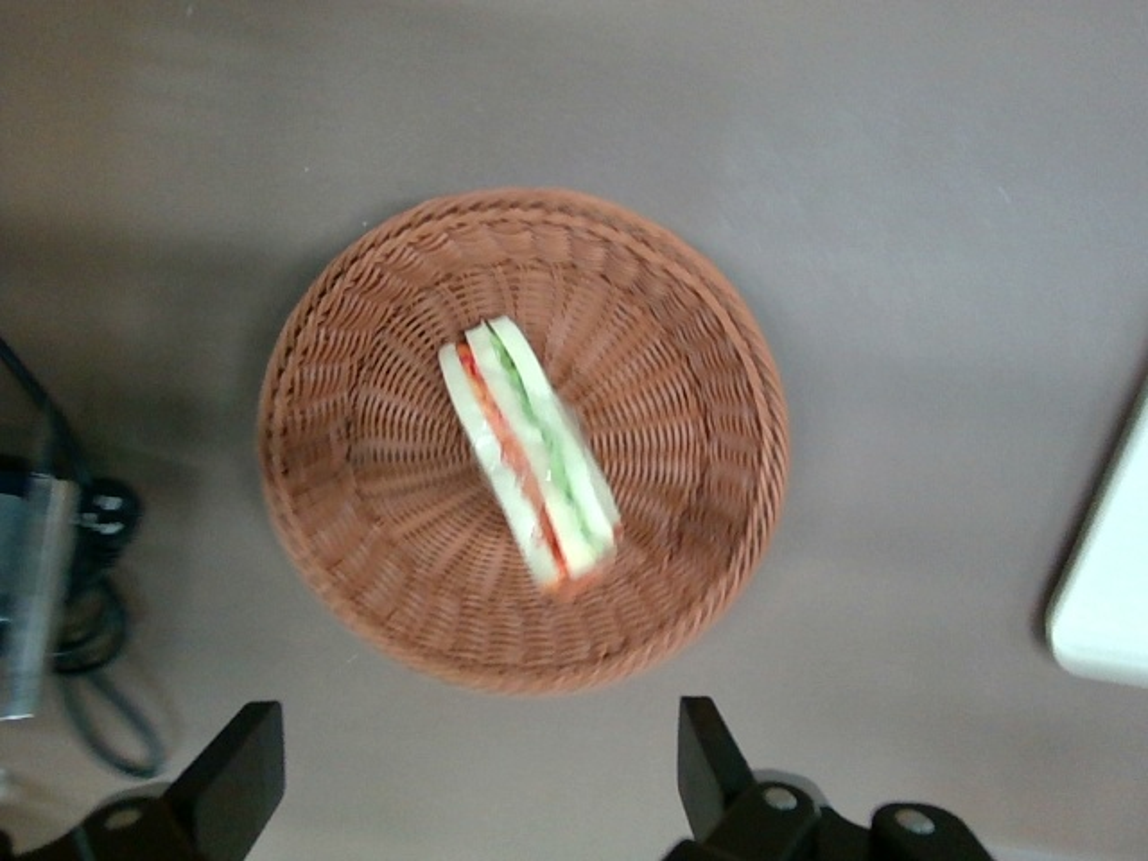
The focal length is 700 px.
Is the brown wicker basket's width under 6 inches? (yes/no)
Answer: No
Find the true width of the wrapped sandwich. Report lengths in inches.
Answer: 2.0 inches
